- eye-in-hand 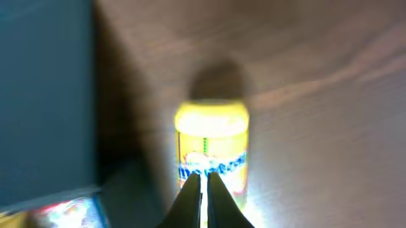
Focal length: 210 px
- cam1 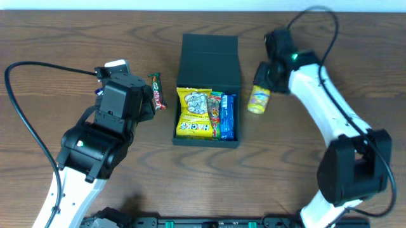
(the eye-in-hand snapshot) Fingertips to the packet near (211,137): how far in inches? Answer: 2.2
